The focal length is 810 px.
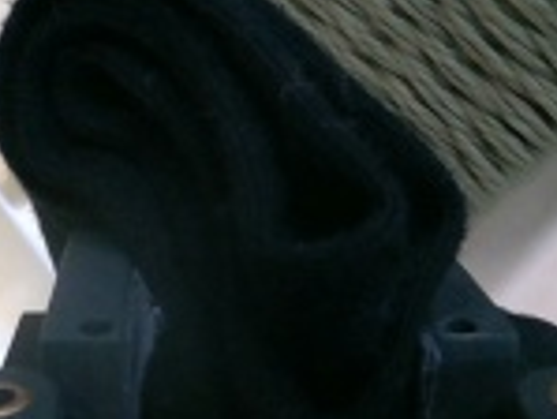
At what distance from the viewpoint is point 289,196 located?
0.075 metres

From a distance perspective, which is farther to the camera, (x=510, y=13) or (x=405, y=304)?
(x=510, y=13)

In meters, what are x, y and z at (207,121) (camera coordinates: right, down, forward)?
(-0.007, -0.008, 0.076)

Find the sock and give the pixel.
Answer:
(226,260)

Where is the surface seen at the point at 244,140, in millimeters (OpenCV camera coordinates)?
(-3, -6, 74)

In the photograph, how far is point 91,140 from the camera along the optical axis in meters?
0.083

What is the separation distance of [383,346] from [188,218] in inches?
0.85

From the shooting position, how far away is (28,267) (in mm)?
179

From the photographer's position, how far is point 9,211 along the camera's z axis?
6.88 inches

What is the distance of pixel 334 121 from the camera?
74mm

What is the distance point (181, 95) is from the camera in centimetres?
7.8

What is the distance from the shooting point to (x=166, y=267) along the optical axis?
0.266ft

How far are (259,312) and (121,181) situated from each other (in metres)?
0.021

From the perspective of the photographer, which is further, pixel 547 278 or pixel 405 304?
pixel 547 278

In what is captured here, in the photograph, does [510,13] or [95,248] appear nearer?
[95,248]

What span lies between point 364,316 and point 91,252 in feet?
0.104

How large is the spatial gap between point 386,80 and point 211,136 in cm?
18.1

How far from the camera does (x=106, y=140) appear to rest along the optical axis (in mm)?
82
